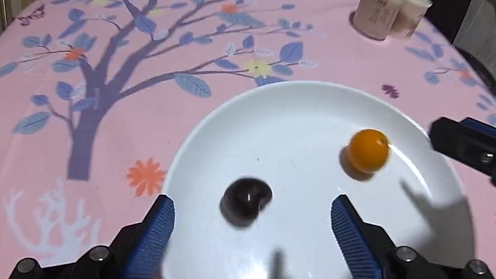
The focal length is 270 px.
### To grab the small dark fruit at [247, 196] from the side while staying clear of the small orange at [367, 152], approach from its left or right side, camera's view?
Left.

### Once the image is turned upside down by a half-turn rotation, is the small orange at [367, 152] on the left or right of the small dark fruit at [247, 196]?
Left.

### Is the pink cloth at [62, 134] closest to the right or left edge of the photo?
Left.

